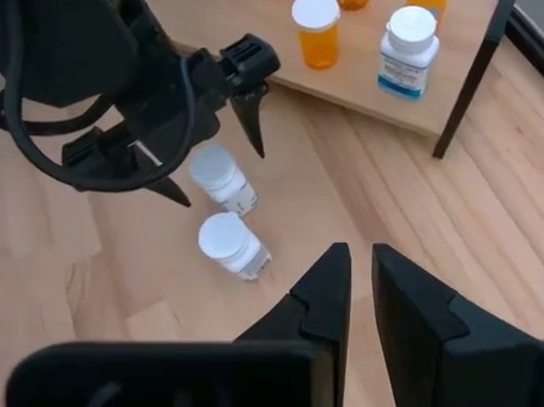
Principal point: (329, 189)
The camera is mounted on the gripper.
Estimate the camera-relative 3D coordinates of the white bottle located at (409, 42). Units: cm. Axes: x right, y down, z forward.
(7.0, -12.4, 33.2)
